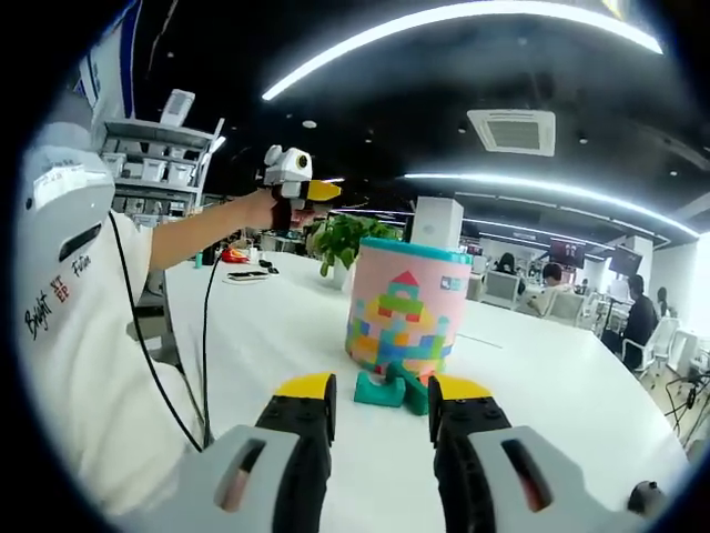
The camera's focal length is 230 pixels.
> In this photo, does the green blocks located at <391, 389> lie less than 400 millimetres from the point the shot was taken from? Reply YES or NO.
YES.
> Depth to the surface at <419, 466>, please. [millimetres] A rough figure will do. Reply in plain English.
The distance between the lens and the surface at <419, 466> is 157 millimetres.
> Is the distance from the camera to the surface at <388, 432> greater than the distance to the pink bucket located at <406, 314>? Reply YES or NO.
NO.
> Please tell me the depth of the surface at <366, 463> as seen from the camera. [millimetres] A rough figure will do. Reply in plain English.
In this image, the depth of the surface at <366, 463> is roughly 158 millimetres.
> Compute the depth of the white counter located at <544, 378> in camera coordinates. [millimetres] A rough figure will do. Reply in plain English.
The z-distance from the camera to the white counter located at <544, 378> is 335 millimetres.
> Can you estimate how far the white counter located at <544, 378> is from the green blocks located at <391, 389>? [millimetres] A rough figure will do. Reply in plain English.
Straight-line distance, the green blocks located at <391, 389> to the white counter located at <544, 378>: 335 millimetres.
